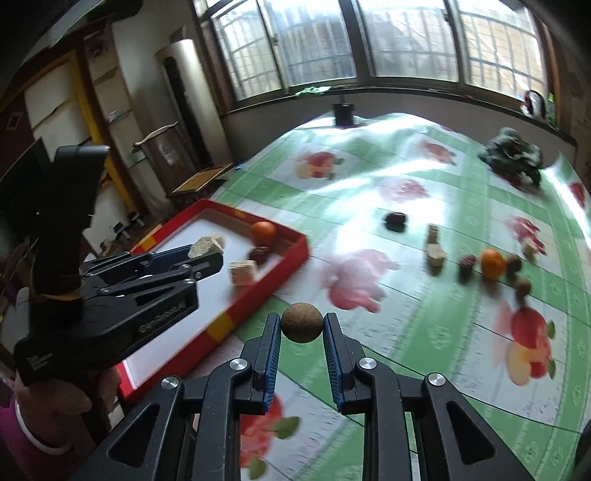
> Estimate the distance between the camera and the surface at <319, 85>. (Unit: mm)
1253
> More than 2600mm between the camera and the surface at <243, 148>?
no
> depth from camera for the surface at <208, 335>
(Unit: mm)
190
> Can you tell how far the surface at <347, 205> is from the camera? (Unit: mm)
334
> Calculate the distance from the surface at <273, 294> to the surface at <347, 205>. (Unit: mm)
183
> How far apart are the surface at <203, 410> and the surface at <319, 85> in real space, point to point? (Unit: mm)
1780
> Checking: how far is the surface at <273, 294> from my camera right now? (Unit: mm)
243
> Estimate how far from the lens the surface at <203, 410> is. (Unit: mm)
53
